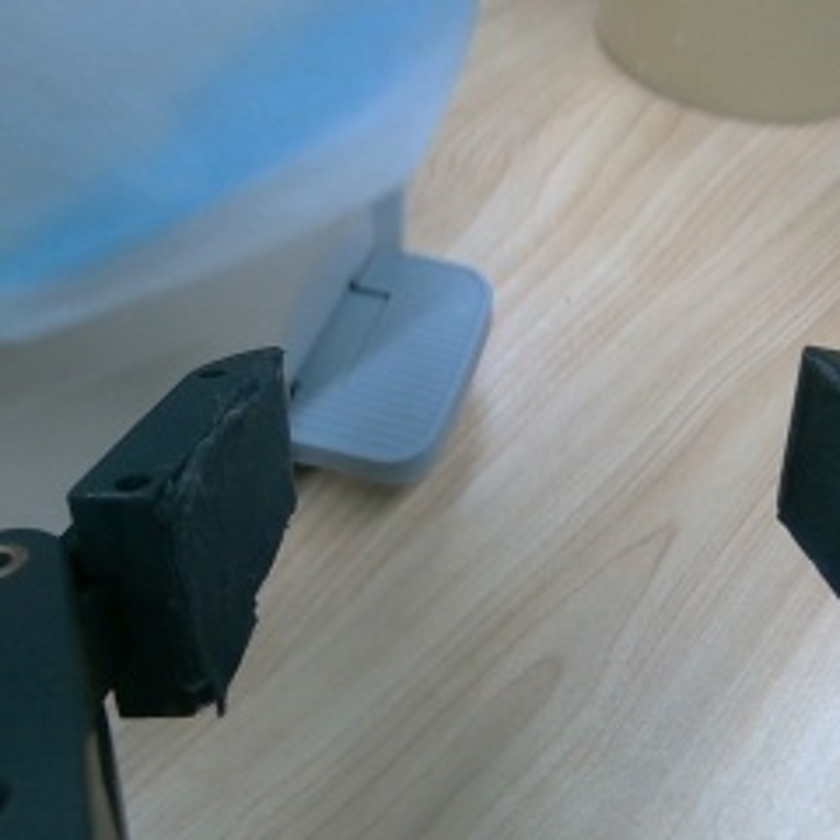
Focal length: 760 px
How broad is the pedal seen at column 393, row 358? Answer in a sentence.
The physical width of the pedal seen at column 393, row 358 comes out to 4.0 cm.
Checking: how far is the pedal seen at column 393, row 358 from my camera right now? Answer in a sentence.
The z-distance from the camera to the pedal seen at column 393, row 358 is 19.5 cm.
